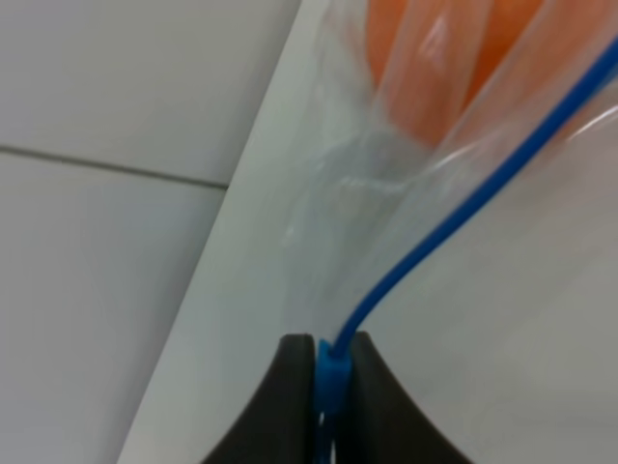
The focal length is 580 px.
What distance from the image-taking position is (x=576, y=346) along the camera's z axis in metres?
0.144

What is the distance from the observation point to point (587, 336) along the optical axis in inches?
5.63

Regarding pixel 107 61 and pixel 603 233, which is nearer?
pixel 603 233

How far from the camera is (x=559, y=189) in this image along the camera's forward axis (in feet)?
0.485

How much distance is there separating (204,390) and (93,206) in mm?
116

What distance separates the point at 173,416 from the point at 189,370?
0.081ft

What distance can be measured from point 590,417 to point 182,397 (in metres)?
0.170

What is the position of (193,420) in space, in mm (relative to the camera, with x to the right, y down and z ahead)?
(-51, 79, 251)

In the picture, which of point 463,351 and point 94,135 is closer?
point 463,351

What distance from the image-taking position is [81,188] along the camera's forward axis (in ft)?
0.980

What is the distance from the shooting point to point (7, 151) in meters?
0.289

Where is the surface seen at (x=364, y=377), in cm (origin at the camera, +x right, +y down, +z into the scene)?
(0.9, 2.4, 10.0)

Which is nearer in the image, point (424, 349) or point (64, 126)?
point (424, 349)

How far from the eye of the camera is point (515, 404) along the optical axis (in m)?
0.155

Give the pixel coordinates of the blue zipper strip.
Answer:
(463,215)

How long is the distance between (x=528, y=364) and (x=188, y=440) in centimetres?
15.9

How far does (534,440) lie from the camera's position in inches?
5.98

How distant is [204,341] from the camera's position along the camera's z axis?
0.244 m
